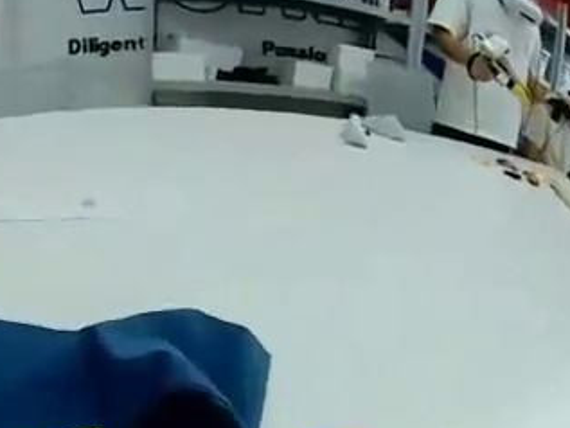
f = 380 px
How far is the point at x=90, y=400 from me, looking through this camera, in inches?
Depth: 5.7 inches.

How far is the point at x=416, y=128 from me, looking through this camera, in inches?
Depth: 81.2 inches.

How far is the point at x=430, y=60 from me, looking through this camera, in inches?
Depth: 104.1 inches.

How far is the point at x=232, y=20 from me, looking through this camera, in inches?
Depth: 91.0 inches.

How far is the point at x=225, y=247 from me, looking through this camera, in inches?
Depth: 12.4 inches.

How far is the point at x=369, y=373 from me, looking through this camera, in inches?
Depth: 8.3 inches.

